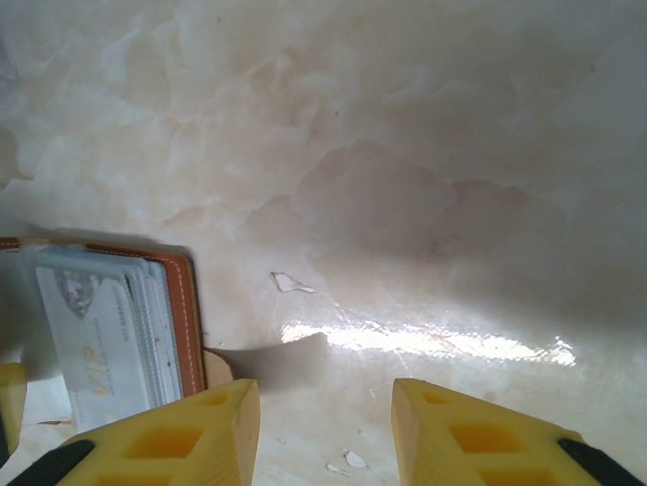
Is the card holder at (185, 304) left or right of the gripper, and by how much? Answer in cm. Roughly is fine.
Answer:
Left 5 centimetres
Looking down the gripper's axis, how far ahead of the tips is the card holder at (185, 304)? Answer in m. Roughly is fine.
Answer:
0.06 metres
